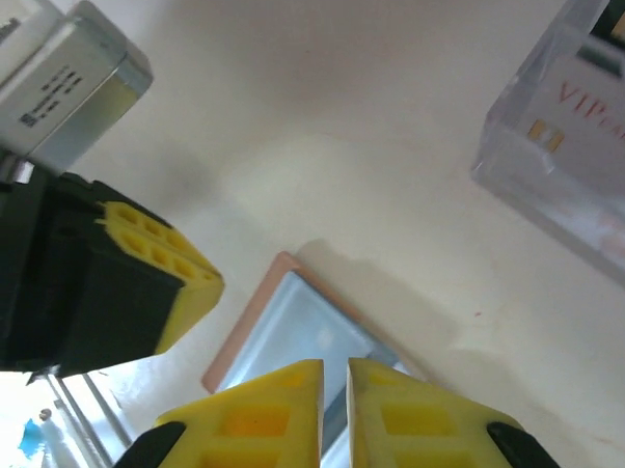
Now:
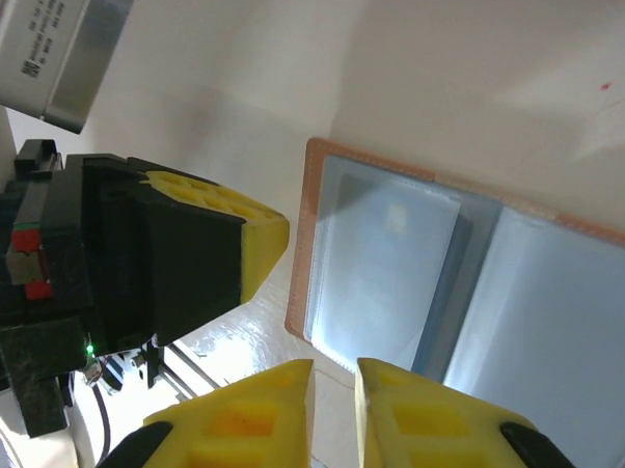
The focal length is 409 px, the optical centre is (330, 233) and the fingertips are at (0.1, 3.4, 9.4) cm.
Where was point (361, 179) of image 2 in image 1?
[310, 300]
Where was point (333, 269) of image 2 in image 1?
[264, 353]
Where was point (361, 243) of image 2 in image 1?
[293, 343]
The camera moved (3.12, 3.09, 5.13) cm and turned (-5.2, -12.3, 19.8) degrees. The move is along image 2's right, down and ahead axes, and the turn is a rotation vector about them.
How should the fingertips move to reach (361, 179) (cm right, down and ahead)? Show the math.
In image 1: (310, 300)
Lens distortion: small
Without the rotation = (310, 300) rotated by (5.2, 12.3, -19.8) degrees = (414, 251)
Disparity in y = 251 - 179 = 72 px
Pixels from centre = 251 - 233 = 18 px
Depth = (focal length * move down - pixels from centre * move ahead) / disparity = (409 * 3.09 - 18 * 5.13) / 72 = (1263.81 - 92.34) / 72 = 1171.47 / 72 = 16.3 cm
Right of the camera = (x - centre x) * depth / focal length = (361 - 330) * 16.3 / 409 = 1.2 cm
Down from the camera = (y - centre y) * depth / focal length = (179 - 233) * 16.3 / 409 = -2.2 cm
From the fingertips = (right, down, depth) - fingertips = (1.2, -2.2, 16.3) - (0.1, 3.4, 9.4) = (1.1, -5.6, 6.9) cm
Is that point where the fingertips would close? no
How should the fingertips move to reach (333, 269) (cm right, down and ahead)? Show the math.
In image 1: (264, 353)
Lens distortion: small
Without the rotation = (264, 353) rotated by (5.2, 12.3, -19.8) degrees = (388, 314)
Disparity in x = 388 - 333 = 55 px
Pixels from centre = 388 - 330 = 58 px
Depth = (focal length * move right - pixels from centre * move ahead) / disparity = (409 * 3.12 - 58 * 5.13) / 55 = (1276.08 - 297.54) / 55 = 978.54 / 55 = 17.8 cm
Right of the camera = (x - centre x) * depth / focal length = (333 - 330) * 17.8 / 409 = 0.1 cm
Down from the camera = (y - centre y) * depth / focal length = (269 - 233) * 17.8 / 409 = 1.6 cm
From the fingertips = (right, down, depth) - fingertips = (0.1, 1.6, 17.8) - (0.1, 3.4, 9.4) = (0.0, -1.8, 8.4) cm
Is that point where the fingertips would close? no
